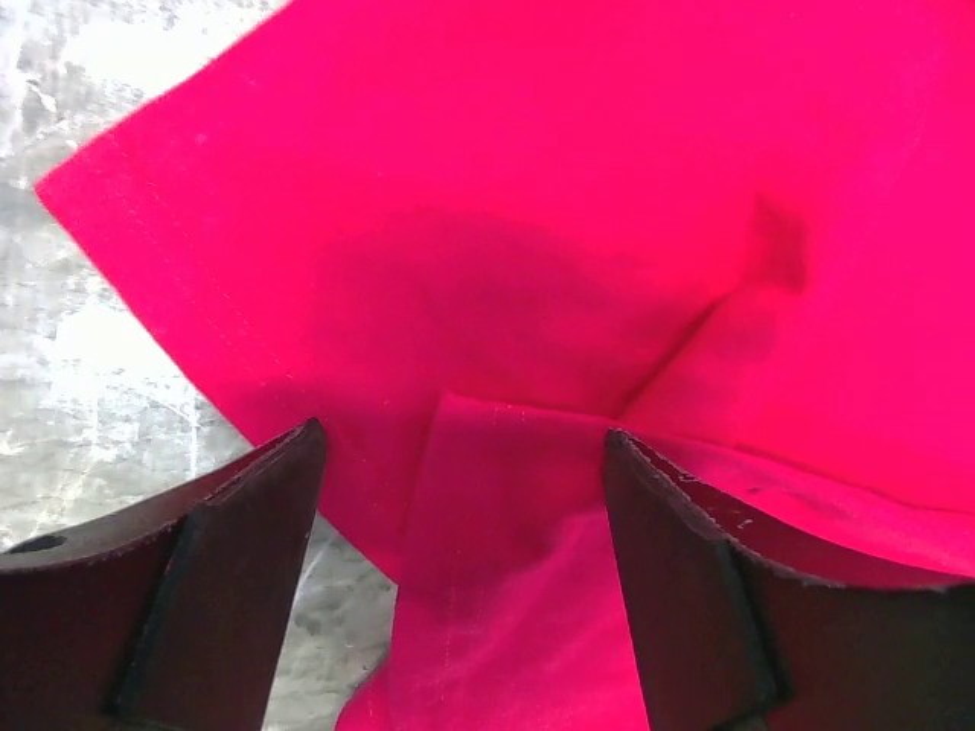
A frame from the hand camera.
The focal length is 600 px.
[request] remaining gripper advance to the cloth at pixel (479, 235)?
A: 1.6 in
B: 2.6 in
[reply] A: 1.6 in
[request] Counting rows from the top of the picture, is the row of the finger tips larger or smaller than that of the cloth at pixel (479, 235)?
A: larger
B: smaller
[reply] A: larger
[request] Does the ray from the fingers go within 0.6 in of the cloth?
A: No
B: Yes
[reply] A: No
